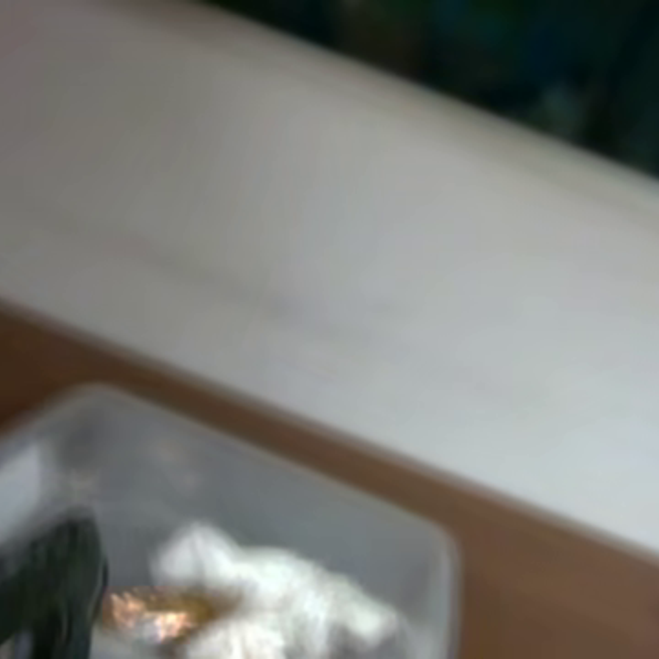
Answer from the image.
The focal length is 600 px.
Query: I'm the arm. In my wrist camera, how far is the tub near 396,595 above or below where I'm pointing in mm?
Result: The gripper-frame vertical offset from the gripper line to the tub near 396,595 comes out to 335 mm down.
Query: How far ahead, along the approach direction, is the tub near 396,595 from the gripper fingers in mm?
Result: Measured along the approach axis, the fingertips are short of the tub near 396,595 by 269 mm.
